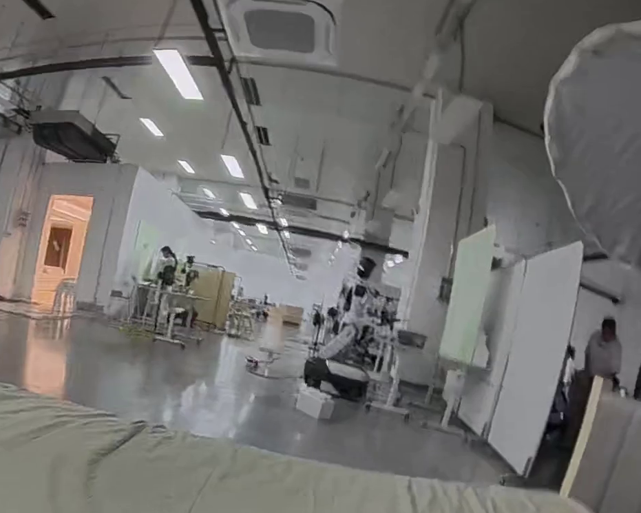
Of the spot at (256,92) and the spot at (72,45), the one in front from the camera's view is the spot at (72,45).
Comparing how far the spot at (82,173) and the spot at (54,412) are from the camera, the farther is the spot at (82,173).
The direct distance between the spot at (72,45) and the spot at (54,412) works out to 6.35 meters.
The spot at (204,404) lies at roughly 2.84 meters from the camera.
